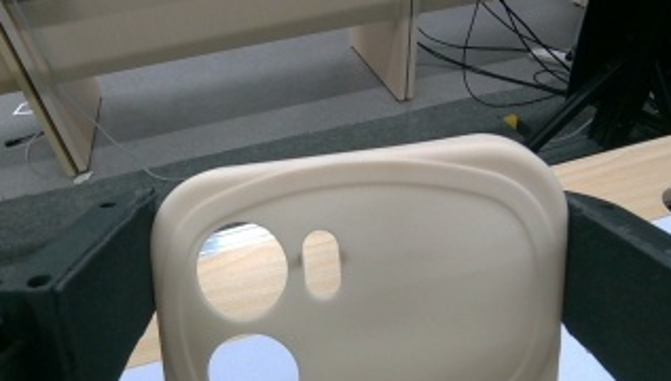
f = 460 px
[request] how far is it the cream phone case located at (360,297) to the point at (142,121)
(A) 84.1 centimeters (B) 182.6 centimeters (C) 860.8 centimeters (D) 396.5 centimeters
[reply] (B) 182.6 centimeters
[request] How far are the point at (70,49) and the point at (532,168) from each other?
(A) 436.8 centimeters (B) 746.6 centimeters (C) 255.5 centimeters (D) 149.5 centimeters
[reply] (D) 149.5 centimeters
[request] Say which is more distant from the camera: the point at (142,121) or the point at (20,346).
(A) the point at (20,346) (B) the point at (142,121)
[reply] (B) the point at (142,121)
